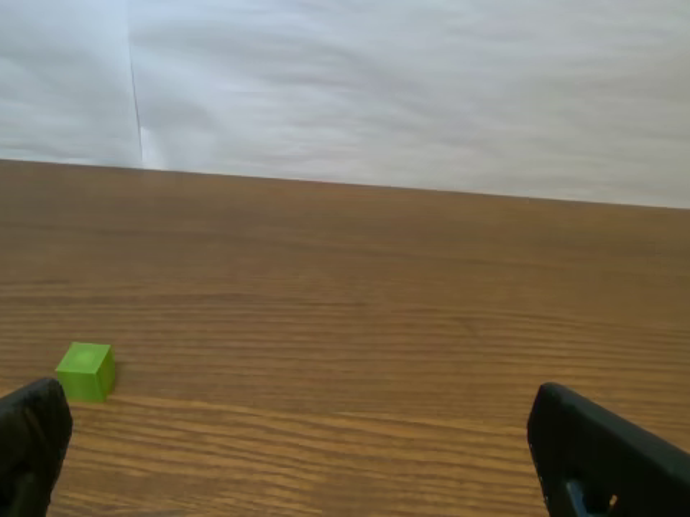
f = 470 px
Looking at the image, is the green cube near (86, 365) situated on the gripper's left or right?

Horizontally, the green cube near (86, 365) is offset from the gripper to the left.

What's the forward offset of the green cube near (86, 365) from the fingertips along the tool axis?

Moving straight along its axis, the tool tip reaches the level of the green cube near (86, 365) after 16.1 centimeters.

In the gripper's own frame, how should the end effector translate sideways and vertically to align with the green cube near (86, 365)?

In the end effector's frame, pointing the fingers straight at the green cube near (86, 365) calls for a shift of 14.0 centimeters to the left and 12.9 centimeters down.

